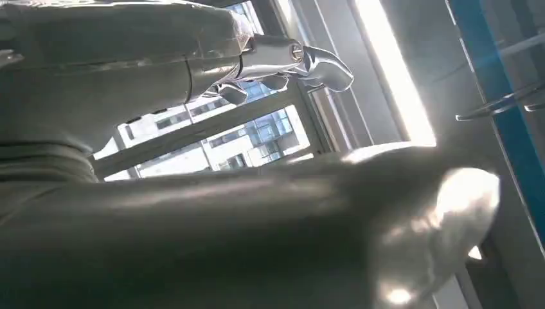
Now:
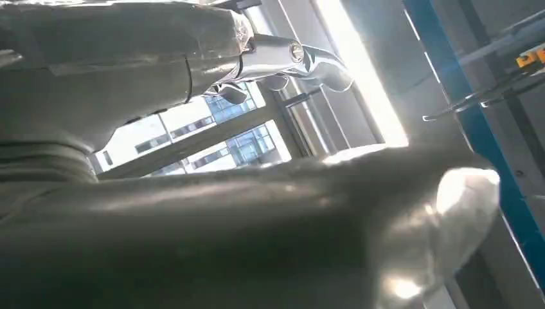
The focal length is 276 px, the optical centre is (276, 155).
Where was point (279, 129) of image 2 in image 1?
[298, 113]
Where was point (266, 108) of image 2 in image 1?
[286, 91]
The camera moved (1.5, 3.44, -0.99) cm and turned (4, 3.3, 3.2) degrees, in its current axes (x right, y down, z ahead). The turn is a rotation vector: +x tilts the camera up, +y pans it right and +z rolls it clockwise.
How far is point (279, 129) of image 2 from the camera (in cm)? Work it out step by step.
In image 1: (298, 113)
Lens distortion: small
Corrected for the turn = (298, 113) rotated by (-4, -3.3, -3.2) degrees = (280, 132)
Parallax in y = 132 − 129 = 3 px, too small to triangulate
Depth by eye ≈ 295.2 cm
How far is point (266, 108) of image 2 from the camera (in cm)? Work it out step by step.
In image 1: (286, 91)
Lens distortion: small
Corrected for the turn = (286, 91) rotated by (-4, -3.3, -3.2) degrees = (267, 111)
Parallax in y = 111 − 108 = 3 px, too small to triangulate
Depth by eye ≈ 296.3 cm
